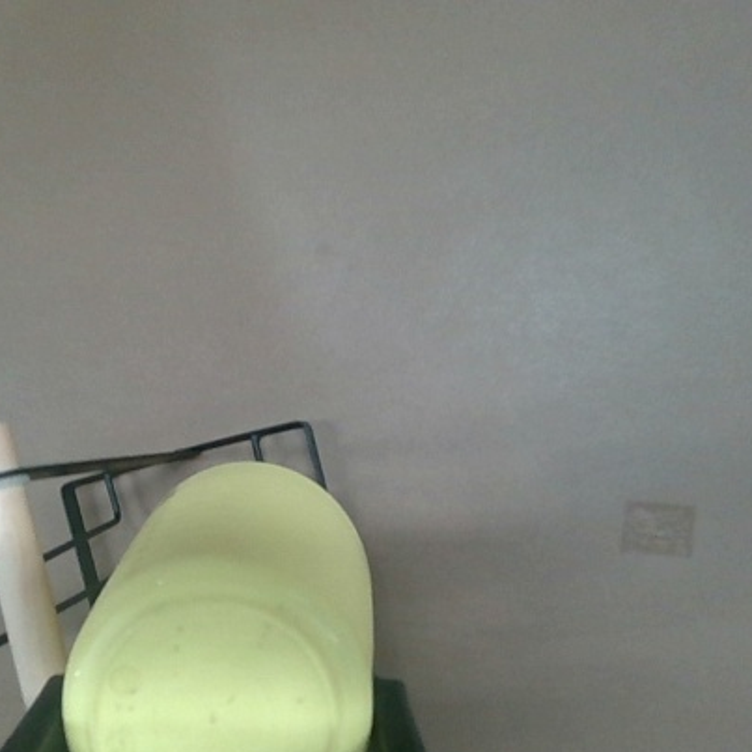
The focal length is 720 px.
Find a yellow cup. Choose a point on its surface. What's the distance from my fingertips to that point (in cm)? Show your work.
Where the fingertips would meet: at (231, 713), depth ≈ 16.4 cm
Yellow cup: at (219, 691), depth ≈ 12.5 cm
Forward = object depth - fingertip depth = 12.5 - 16.4 = -3.9 cm
Right of the fingertips ≈ 0.0 cm
Down from the fingertips ≈ -1.8 cm
Distance = √(forward² + right² + down²) = √((-3.9)² + 0.0² + (-1.8)²) = 4.3 cm
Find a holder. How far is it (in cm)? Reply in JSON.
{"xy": [306, 448], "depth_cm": 35.2}
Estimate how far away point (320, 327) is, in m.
0.349
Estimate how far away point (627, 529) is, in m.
0.326
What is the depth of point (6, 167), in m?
0.378
